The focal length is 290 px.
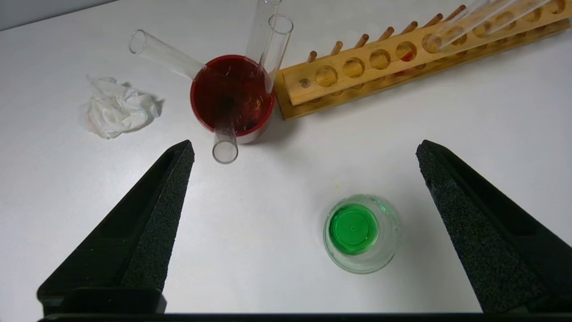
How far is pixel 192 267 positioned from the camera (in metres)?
0.353

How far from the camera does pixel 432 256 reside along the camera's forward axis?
365 mm

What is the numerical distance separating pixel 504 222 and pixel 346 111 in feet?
1.022

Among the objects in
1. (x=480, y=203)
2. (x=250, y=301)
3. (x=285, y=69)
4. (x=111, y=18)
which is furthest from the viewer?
(x=111, y=18)

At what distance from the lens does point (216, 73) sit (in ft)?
0.982

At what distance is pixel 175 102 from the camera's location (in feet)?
1.215

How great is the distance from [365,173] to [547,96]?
0.280 meters

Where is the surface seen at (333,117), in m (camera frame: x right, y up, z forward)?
(0.066, 0.054, 0.377)

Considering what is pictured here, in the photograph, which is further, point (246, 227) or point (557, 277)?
point (246, 227)

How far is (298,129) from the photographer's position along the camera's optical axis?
37.3cm

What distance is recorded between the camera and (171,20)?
38.0 centimetres

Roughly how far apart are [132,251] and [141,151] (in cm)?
32.6

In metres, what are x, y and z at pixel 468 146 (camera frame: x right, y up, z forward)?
(0.248, 0.017, 0.382)

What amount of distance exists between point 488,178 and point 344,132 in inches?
7.94

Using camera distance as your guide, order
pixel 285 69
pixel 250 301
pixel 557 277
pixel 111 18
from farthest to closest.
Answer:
pixel 111 18, pixel 250 301, pixel 285 69, pixel 557 277

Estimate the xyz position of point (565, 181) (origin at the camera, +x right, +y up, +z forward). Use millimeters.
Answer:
(379, -31, 383)

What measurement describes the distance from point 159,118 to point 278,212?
19.2cm

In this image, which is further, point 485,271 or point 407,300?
point 407,300

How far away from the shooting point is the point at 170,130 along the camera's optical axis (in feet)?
1.204

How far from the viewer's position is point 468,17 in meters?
0.300

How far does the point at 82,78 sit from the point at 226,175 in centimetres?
22.4

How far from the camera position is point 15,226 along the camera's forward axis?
351mm

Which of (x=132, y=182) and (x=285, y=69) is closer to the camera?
(x=285, y=69)
